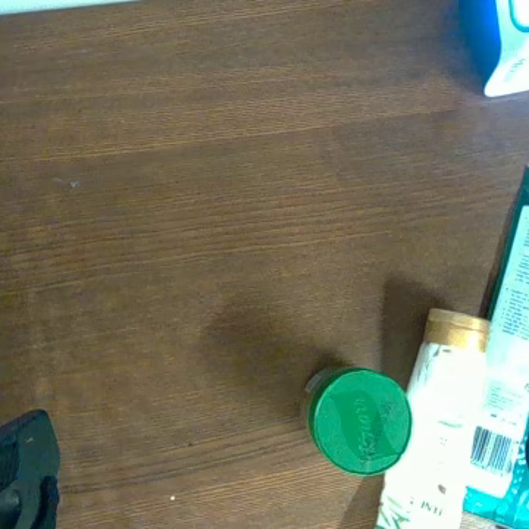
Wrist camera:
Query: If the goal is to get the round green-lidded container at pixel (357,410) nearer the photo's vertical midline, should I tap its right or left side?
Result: right
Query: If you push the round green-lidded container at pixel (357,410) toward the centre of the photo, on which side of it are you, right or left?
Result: right
